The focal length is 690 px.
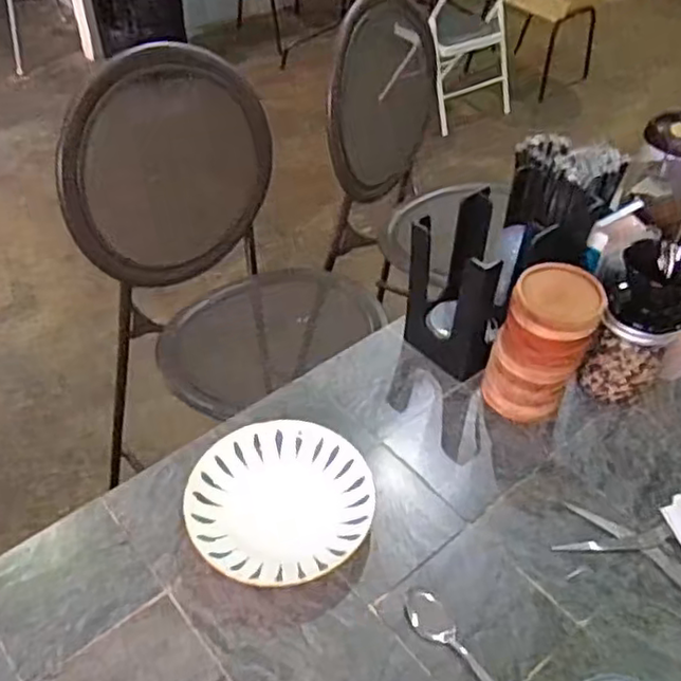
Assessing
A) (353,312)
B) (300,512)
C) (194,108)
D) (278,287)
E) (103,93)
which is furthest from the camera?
(278,287)

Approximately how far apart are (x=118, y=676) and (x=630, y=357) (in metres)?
0.675

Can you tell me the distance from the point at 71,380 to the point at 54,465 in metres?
0.344

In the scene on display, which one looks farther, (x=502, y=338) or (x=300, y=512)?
(x=502, y=338)

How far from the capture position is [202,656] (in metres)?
0.673

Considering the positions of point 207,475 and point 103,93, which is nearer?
point 207,475

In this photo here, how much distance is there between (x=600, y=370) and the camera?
0.897 m

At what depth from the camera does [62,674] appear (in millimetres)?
660

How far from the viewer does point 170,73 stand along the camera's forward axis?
1.214 metres

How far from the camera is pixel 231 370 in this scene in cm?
189.3

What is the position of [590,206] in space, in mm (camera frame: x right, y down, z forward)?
(337, -180, 936)

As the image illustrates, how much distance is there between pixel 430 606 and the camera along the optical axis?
2.288 ft

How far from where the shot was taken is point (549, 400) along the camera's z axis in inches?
33.15

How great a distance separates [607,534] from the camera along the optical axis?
2.562 feet

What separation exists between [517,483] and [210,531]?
0.361m

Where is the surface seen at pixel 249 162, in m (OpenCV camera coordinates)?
(-0.177, -0.345, 1.343)

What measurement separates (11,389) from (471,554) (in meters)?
2.018

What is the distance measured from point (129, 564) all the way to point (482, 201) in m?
0.630

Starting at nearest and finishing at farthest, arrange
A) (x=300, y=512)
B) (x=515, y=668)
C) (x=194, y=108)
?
(x=515, y=668)
(x=300, y=512)
(x=194, y=108)

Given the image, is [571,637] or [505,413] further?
[505,413]

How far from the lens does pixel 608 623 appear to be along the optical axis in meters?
0.703

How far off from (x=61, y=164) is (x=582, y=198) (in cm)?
79.8

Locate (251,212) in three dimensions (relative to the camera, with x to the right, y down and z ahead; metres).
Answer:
(-0.179, -0.258, 1.394)
